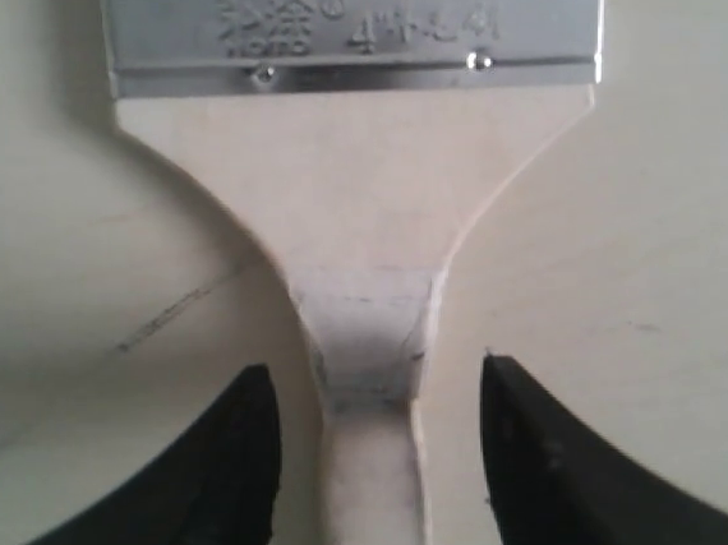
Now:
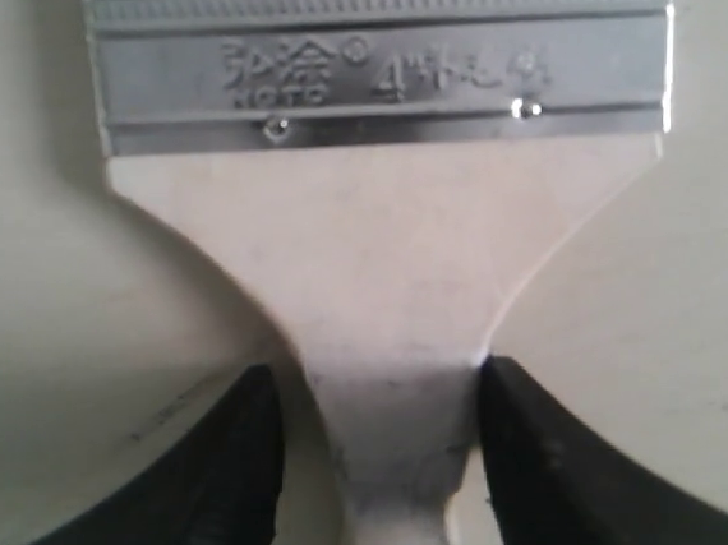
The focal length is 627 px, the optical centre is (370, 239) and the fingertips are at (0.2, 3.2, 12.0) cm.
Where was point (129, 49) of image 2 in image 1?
[136, 1]
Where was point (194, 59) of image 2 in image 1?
[192, 12]
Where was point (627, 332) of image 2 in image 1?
[560, 259]
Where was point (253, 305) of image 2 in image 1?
[242, 232]
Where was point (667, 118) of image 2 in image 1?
[598, 71]
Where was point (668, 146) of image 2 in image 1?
[599, 96]
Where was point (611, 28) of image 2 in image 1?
out of view
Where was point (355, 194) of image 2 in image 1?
[333, 135]
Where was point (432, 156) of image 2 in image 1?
[399, 102]
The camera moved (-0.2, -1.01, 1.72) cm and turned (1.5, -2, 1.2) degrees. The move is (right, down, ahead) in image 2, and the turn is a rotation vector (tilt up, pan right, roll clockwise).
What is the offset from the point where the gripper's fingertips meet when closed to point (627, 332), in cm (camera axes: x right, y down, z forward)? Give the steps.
In image 1: (560, 259)
Lens distortion: small
Corrected for the turn = (560, 259) rotated by (-1.5, 2, -1.2) degrees = (585, 272)
Parallax in y = 272 - 332 = -60 px
Pixels from centre = 272 - 239 = 33 px
Depth = (focal length × move down - pixels from centre × move ahead) / parallax = (627 × (-1.01) - 33 × 1.72) / (-60) = (-633.27 - 56.76) / (-60) = -690.03 / (-60) = 11.5 cm
Right of the camera = (x - centre x) × depth / focal length = (627 - 370) × 11.5 / 627 = 4.7 cm
Down from the camera = (y - centre y) × depth / focal length = (332 - 239) × 11.5 / 627 = 1.7 cm
Offset = (right, down, depth) - fingertips = (4.7, 1.7, 11.5) - (0.2, 3.2, 12.0) = (4.5, -1.5, -0.5) cm
Between the fingers? maybe
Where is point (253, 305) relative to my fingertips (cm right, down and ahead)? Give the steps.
In image 1: (242, 232)
Lens distortion: small
Corrected for the turn = (242, 232) rotated by (-1.5, 2, -1.2) degrees = (265, 251)
Parallax in y = 251 - 305 = -54 px
Pixels from centre = 251 - 239 = 12 px
Depth = (focal length × move down - pixels from centre × move ahead) / parallax = (627 × (-1.01) - 12 × 1.72) / (-54) = (-633.27 - 20.64) / (-54) = -653.91 / (-54) = 12.1 cm
Right of the camera = (x - centre x) × depth / focal length = (253 - 370) × 12.1 / 627 = -2.3 cm
Down from the camera = (y - centre y) × depth / focal length = (305 - 239) × 12.1 / 627 = 1.3 cm
Offset = (right, down, depth) - fingertips = (-2.3, 1.3, 12.1) - (0.2, 3.2, 12.0) = (-2.5, -1.9, 0.1) cm
Between the fingers? maybe
